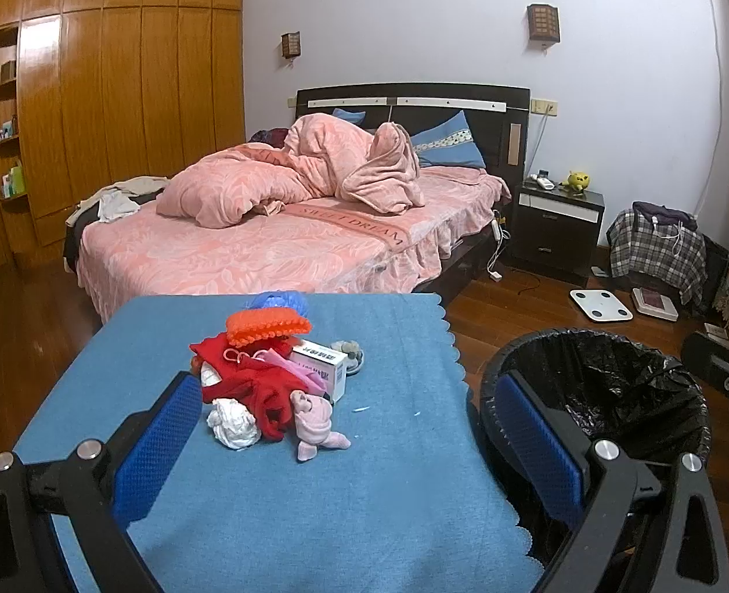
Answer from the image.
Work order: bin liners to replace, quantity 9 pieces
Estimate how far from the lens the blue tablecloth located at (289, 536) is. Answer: 0.26 m.
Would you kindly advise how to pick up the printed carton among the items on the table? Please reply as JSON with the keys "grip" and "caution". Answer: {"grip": "hold it gently by two opposite sides", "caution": "avoid crushing it or dragging the nearby cloth items along"}
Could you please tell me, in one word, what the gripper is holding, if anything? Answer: Nothing
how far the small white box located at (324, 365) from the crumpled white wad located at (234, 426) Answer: 0.12 m.
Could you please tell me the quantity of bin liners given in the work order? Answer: The work order gives a quantity of 9 pieces.
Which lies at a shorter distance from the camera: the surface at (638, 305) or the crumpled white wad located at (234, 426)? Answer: The crumpled white wad located at (234, 426).
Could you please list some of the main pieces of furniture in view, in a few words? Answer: Bed, nightstand, wooden wardrobe, cloth-covered table
